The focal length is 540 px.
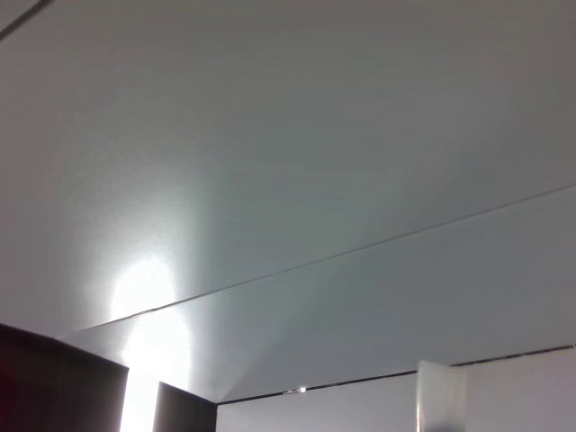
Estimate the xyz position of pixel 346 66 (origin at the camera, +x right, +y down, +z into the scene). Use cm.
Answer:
(4.0, -11.3, 40.8)

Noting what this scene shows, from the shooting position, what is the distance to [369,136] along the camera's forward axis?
47.0 cm

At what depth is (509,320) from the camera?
0.764 meters

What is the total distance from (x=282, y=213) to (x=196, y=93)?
0.178 m

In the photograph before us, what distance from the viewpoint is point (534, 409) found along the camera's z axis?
2.688 feet

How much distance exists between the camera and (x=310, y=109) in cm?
44.5

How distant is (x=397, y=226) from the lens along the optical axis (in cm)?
58.3

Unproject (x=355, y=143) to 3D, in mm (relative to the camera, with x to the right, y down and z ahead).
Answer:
(54, -65, 478)

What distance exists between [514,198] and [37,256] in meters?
0.536

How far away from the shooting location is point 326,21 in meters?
0.376

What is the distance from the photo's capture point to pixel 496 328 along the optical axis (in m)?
0.789

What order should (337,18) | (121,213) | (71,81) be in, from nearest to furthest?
(337,18), (71,81), (121,213)

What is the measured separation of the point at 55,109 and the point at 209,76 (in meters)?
0.137

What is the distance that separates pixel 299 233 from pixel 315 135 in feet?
0.518

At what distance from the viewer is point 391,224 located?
0.580 m

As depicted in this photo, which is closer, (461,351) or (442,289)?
(442,289)

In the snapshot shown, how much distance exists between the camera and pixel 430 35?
38.3cm

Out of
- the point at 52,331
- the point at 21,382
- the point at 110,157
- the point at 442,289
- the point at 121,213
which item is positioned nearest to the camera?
the point at 110,157

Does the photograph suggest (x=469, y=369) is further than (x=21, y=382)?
No

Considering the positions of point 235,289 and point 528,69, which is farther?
point 235,289

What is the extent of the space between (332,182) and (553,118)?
19.6 cm

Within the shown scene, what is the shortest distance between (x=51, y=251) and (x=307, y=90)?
38.9 centimetres

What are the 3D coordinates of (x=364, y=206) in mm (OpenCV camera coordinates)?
(73, -11, 555)
